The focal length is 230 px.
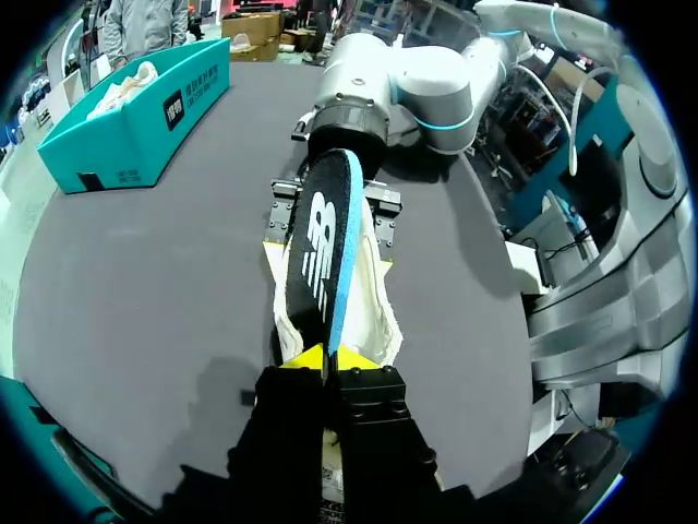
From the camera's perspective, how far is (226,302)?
0.214 m

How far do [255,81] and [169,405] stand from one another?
686 millimetres

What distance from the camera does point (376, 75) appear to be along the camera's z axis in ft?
0.699

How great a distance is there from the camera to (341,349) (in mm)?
106

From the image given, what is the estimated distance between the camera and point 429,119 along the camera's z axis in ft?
0.855

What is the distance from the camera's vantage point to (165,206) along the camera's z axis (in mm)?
239

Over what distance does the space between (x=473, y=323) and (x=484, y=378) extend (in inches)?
3.16

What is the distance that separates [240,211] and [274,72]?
54.5 centimetres

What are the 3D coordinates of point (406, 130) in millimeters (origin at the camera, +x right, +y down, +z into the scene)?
(149, -299, 453)

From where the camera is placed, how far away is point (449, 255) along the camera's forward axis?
0.311m

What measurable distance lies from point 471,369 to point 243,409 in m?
0.270

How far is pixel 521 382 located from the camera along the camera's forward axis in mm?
244

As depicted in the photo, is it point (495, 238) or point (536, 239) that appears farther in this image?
point (536, 239)

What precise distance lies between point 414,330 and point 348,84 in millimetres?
290

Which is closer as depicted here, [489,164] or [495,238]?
[495,238]

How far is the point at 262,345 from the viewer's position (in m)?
0.205

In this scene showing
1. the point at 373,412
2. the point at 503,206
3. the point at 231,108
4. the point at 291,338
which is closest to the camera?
the point at 373,412

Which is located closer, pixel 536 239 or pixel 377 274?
pixel 377 274

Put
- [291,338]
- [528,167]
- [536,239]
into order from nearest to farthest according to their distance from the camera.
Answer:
[291,338] < [536,239] < [528,167]

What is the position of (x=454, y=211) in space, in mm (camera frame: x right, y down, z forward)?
(196, -87, 360)

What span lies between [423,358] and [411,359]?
1.6 cm

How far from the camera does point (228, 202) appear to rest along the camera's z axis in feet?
0.869

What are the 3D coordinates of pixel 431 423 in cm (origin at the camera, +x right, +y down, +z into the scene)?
(10.2, 18.4, 20.0)
